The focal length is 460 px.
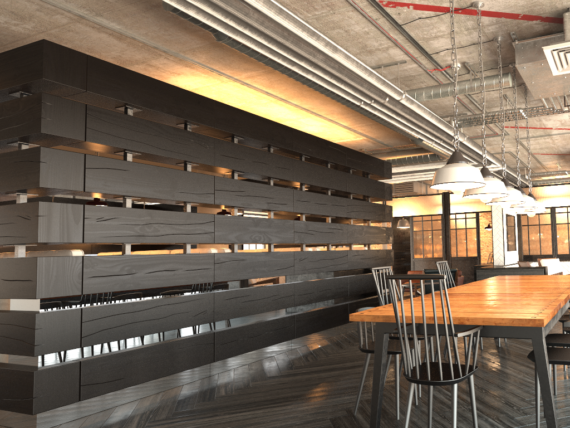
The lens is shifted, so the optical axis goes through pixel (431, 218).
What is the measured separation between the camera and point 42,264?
3213mm

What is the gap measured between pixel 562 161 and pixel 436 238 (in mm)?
4792

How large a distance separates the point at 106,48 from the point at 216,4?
7.20 ft

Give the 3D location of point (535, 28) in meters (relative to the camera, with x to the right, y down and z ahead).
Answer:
(0.92, -1.70, 4.13)

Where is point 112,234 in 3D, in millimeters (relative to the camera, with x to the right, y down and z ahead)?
(-2531, 124, 3667)

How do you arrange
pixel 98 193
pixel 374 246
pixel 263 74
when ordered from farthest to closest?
pixel 374 246 > pixel 263 74 > pixel 98 193

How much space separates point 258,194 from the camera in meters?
5.18

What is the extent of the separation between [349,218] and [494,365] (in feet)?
11.4

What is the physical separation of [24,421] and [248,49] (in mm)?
3117

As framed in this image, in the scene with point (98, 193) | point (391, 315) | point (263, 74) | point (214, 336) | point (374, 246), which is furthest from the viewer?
point (374, 246)

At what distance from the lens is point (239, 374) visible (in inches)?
179

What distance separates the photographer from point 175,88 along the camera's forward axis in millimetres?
4271

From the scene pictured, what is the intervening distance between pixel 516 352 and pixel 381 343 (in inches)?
102

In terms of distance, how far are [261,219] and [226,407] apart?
2.20 m

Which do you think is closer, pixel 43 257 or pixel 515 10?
pixel 43 257

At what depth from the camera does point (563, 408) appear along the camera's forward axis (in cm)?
331

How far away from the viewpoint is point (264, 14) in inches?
123

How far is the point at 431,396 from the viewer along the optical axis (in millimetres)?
2818

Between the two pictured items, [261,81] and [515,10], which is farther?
[261,81]

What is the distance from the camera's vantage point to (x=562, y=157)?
10244 mm

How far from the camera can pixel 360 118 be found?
675 cm

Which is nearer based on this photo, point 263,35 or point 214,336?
point 263,35

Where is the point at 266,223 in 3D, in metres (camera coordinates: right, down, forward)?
(-1.88, 0.05, 5.29)
